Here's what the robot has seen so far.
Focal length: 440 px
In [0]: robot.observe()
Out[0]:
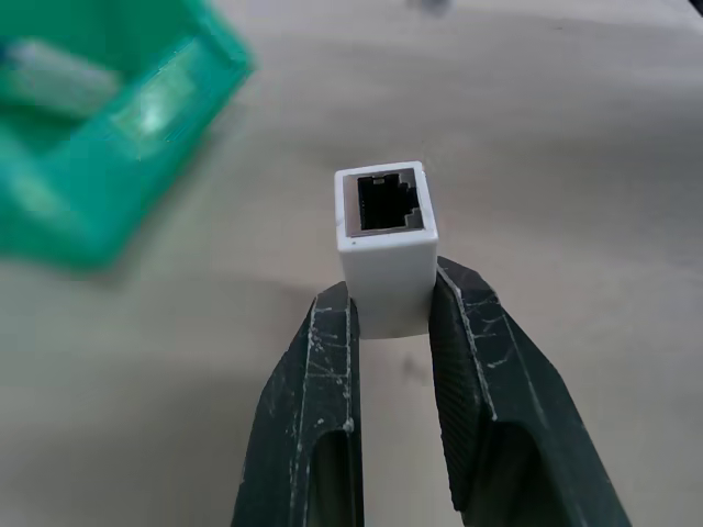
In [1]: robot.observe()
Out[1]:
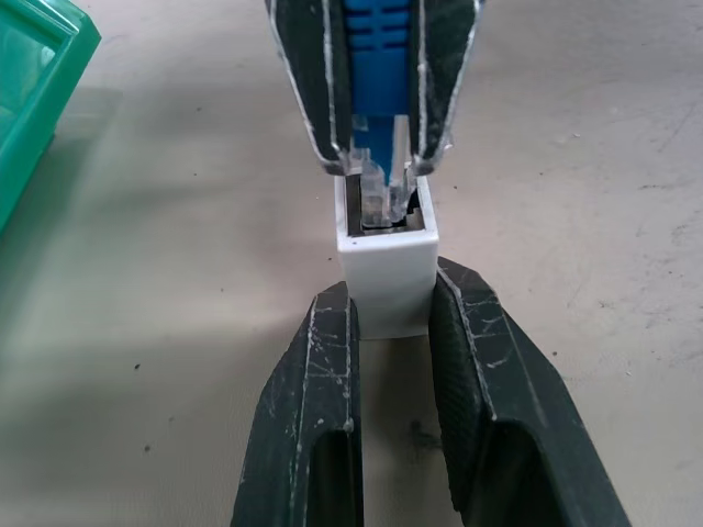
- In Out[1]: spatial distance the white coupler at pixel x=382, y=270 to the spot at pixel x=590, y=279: 5.6 cm
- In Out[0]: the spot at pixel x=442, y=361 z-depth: 7.7 cm
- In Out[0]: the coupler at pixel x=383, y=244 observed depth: 7.8 cm
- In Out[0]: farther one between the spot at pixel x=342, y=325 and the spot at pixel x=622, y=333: the spot at pixel x=622, y=333
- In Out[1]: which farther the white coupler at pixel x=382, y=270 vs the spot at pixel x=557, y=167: the spot at pixel x=557, y=167
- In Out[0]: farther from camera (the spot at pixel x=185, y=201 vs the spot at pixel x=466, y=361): the spot at pixel x=185, y=201
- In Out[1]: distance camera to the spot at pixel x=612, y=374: 9.1 cm
